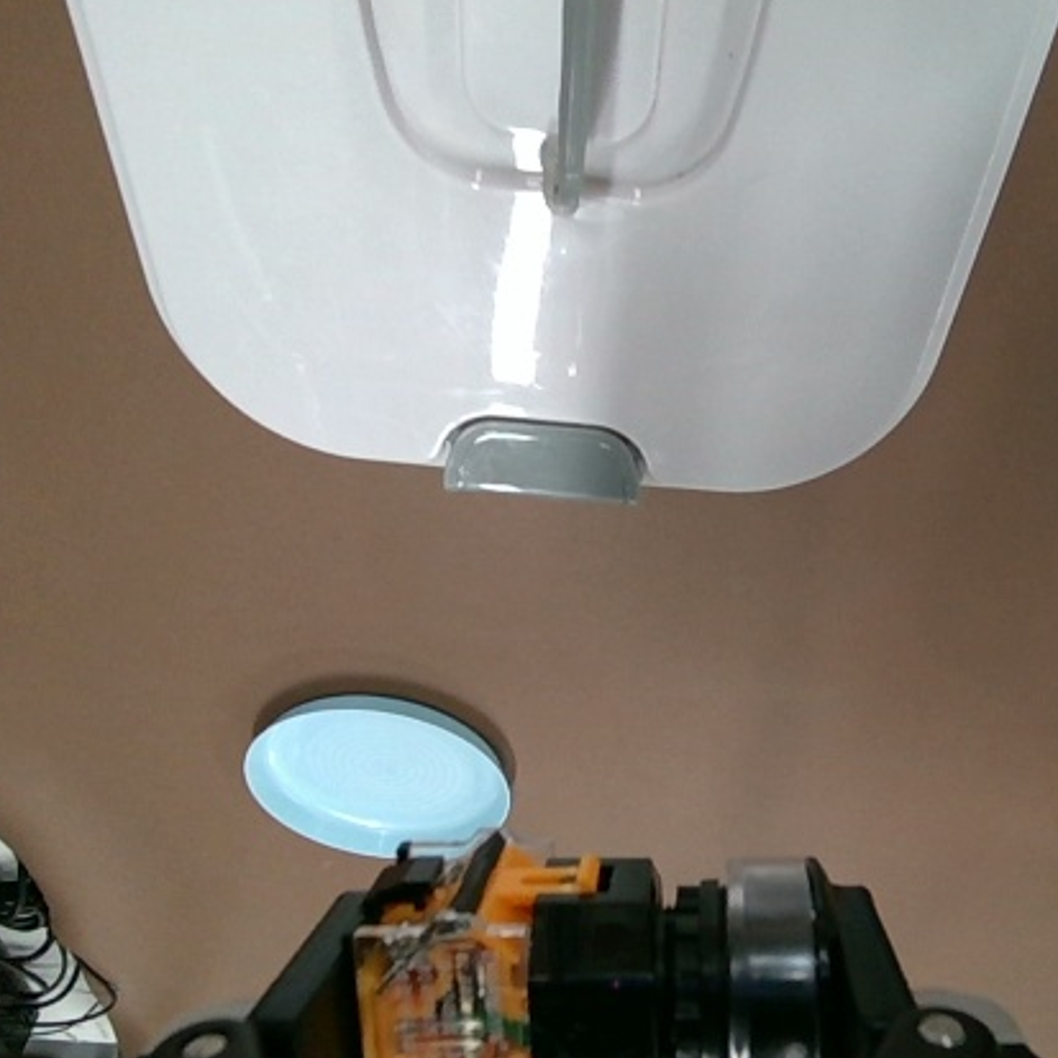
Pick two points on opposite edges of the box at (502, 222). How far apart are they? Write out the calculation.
Actual span ≈ 23.8 cm
Endpoints: (129, 222), (987, 222)
Apparent span = 987 − 129 = 858 px
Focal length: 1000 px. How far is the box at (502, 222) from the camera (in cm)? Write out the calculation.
Distance from the camera = focal length × actual span / apparent span = 1000 × 23.8 / 858 = 27.7 cm
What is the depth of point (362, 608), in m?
0.601
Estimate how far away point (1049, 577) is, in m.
0.578
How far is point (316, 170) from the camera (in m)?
0.262
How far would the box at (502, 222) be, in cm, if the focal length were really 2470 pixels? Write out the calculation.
Distance from the camera = focal length × actual span / apparent span = 2470 × 23.8 / 858 = 68.5 cm
